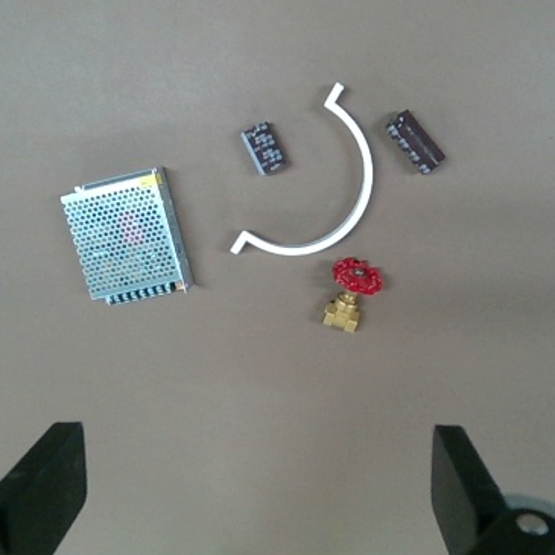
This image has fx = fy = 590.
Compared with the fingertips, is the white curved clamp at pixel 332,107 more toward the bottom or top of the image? Top
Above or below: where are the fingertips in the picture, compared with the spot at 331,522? Above
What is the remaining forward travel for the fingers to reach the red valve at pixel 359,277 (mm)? 423 millimeters
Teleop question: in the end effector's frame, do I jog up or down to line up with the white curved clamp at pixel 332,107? Up
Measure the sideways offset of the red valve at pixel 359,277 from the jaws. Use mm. Right by 73 millimeters
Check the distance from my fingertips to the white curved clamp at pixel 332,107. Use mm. 449 millimeters
